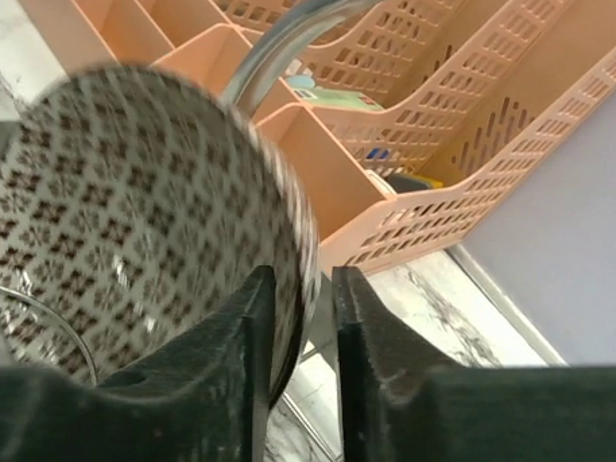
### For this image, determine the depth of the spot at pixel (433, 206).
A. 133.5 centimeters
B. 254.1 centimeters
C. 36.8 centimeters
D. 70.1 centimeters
C. 36.8 centimeters

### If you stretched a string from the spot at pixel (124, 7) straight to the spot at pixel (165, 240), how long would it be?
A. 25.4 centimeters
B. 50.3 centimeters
A. 25.4 centimeters

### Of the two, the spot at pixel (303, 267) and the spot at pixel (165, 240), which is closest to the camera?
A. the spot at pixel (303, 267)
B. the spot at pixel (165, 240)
A. the spot at pixel (303, 267)

